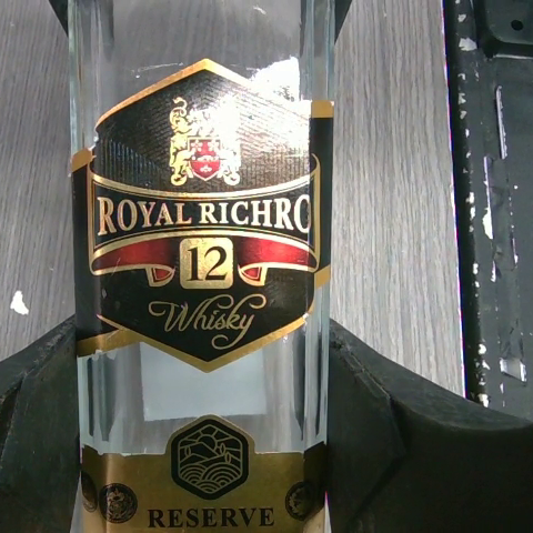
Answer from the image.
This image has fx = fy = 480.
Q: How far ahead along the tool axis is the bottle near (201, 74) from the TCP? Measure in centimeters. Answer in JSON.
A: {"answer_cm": 1.9}
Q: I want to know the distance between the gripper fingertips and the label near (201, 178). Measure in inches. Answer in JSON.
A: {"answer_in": 2.3}
